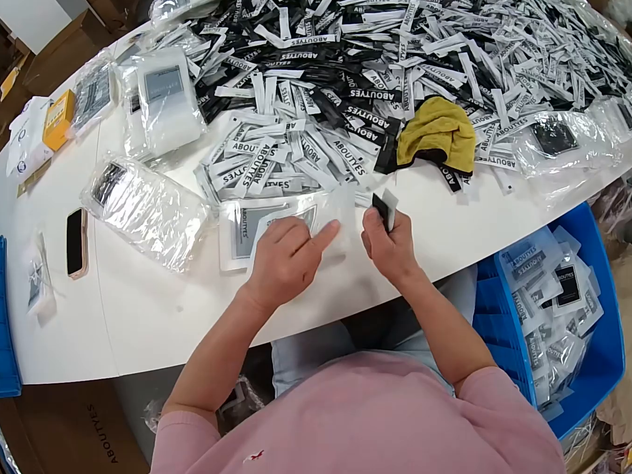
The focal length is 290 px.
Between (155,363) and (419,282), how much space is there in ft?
1.62

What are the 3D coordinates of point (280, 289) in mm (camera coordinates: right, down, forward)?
(-39, 57, 307)

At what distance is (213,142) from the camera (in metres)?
0.54

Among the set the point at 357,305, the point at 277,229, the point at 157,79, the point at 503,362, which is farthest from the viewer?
the point at 503,362

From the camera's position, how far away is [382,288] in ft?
1.45

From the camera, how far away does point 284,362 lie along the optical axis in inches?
21.24

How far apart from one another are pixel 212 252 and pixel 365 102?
40.1 cm

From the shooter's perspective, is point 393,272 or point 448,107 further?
point 448,107

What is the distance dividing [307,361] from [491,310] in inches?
18.79

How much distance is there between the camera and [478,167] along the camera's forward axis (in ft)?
1.55

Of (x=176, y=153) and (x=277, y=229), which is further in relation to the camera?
(x=176, y=153)

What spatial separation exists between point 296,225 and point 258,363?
507 mm

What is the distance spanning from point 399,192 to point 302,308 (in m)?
0.26

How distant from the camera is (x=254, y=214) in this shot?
47.8 cm

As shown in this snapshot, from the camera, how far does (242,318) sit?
1.056 ft

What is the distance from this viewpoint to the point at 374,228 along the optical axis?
31.7 cm

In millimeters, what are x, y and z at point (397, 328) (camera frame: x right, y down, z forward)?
(182, 205, 606)

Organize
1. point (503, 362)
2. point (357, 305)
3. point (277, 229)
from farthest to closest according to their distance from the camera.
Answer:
1. point (503, 362)
2. point (357, 305)
3. point (277, 229)

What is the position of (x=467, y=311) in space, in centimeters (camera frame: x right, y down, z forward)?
(34.4, 17.0, 57.2)

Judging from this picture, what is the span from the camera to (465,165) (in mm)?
442

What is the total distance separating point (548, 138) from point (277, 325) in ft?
2.09

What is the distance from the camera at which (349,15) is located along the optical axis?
1.814ft

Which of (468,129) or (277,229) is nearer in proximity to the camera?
(277,229)
